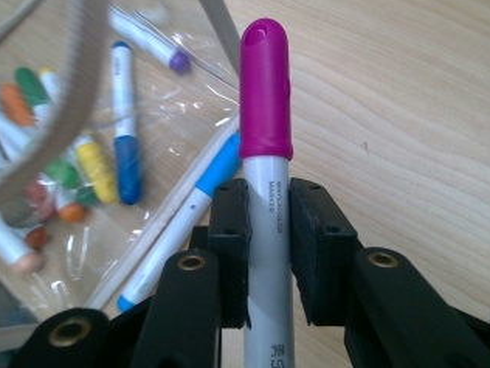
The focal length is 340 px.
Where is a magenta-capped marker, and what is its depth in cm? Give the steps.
Location: (264, 93)
Endpoints: (241, 89), (289, 89)
Size in pixels = 289 - 241 = 48 px
Physical size ≈ 1.7 cm
Distance = focal length × physical size / size in pixels = 340 × 1.7 / 48 = 12.0 cm
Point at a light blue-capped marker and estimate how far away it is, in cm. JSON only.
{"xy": [126, 143], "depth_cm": 23.2}
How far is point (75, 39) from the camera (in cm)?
8.1
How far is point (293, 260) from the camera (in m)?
0.096
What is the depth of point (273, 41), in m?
0.117
